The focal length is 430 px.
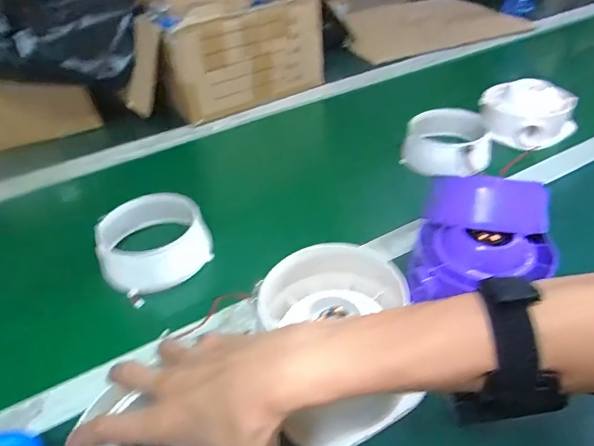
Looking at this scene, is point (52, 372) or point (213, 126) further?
point (213, 126)

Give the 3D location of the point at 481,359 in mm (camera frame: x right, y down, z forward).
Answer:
(95, 70, 219)

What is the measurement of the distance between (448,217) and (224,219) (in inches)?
20.55

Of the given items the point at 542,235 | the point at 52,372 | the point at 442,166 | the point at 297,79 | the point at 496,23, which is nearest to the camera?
the point at 542,235

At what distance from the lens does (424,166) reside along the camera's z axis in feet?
2.044

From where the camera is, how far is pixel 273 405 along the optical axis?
0.243 m

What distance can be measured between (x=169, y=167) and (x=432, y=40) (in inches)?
30.91

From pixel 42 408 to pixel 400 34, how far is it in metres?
1.124

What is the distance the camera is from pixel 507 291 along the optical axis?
22.5 cm

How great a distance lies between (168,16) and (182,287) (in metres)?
0.466

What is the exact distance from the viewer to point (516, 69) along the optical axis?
3.869 ft

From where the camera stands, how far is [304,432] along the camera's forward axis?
342mm

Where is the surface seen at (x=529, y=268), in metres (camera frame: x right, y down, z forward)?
(0.223, 0.044, 0.410)

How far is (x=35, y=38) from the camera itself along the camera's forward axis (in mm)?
608

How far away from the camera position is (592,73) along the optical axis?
1.100m

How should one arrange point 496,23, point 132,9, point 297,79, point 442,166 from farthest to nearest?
point 496,23
point 297,79
point 132,9
point 442,166

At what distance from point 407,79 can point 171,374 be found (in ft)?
2.576

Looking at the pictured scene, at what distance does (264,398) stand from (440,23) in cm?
114.4

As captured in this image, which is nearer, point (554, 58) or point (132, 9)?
point (132, 9)

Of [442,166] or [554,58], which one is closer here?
[442,166]

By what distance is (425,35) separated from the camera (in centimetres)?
114.4

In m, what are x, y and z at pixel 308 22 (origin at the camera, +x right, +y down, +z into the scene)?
(0.021, -0.368, 0.801)

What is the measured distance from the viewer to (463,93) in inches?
36.42
